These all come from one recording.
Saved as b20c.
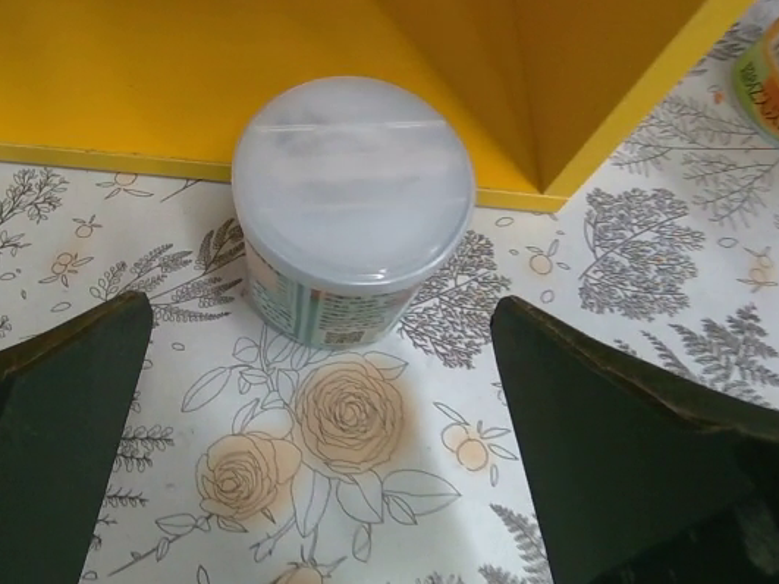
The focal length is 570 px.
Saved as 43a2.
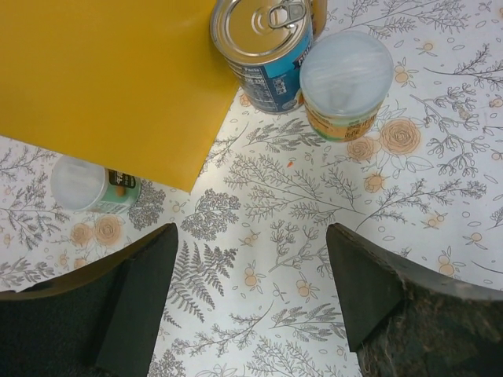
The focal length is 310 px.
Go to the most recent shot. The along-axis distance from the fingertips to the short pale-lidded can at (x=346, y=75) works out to 16 centimetres.
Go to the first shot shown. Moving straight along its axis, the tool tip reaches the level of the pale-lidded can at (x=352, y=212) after 2 centimetres.
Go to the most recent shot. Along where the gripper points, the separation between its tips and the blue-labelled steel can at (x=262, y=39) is 18 centimetres.
